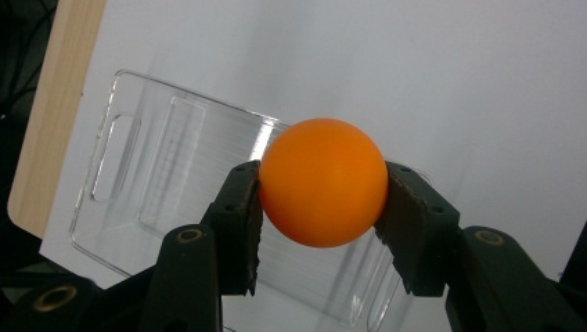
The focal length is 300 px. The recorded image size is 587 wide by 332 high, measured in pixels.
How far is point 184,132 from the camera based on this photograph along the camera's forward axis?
0.319m

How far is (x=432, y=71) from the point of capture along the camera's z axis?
258 millimetres

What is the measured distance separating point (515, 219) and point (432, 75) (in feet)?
0.452

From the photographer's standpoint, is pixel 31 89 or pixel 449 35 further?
pixel 31 89

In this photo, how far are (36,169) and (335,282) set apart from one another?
0.414 metres

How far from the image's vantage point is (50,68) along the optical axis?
0.389 m

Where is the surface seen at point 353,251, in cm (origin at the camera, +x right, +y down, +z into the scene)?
(5.5, 7.9, 27.8)

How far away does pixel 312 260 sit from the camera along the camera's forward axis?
0.288m

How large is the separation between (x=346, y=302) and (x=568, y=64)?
10.60 inches

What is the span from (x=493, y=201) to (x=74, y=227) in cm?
45.0

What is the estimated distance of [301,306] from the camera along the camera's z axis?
0.291 meters

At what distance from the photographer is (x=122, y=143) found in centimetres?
34.0

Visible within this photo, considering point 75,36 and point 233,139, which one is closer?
point 233,139

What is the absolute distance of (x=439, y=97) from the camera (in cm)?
25.7

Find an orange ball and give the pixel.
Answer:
(323, 181)

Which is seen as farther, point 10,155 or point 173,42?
point 10,155

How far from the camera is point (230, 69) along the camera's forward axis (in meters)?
0.305

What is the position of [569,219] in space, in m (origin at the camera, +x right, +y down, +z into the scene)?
(0.218, 0.042, 0.236)
